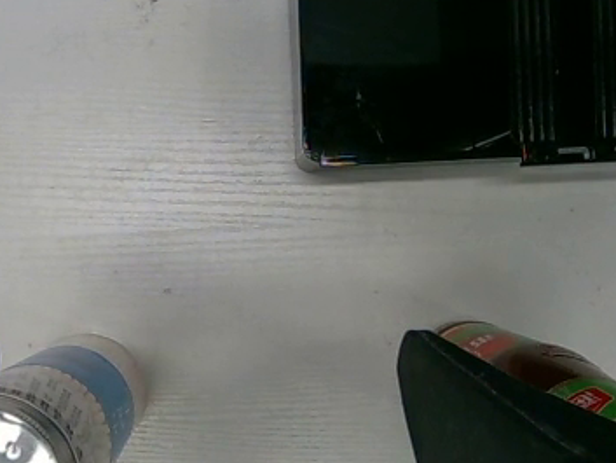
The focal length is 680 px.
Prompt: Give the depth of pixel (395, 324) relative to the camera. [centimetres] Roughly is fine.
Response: Close to 34cm.

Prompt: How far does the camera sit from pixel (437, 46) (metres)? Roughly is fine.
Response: Depth: 0.31m.

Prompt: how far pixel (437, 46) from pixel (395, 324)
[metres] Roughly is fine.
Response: They're about 0.13m apart.

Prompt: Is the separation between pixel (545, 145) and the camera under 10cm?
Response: no

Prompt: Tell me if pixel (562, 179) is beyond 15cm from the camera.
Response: yes

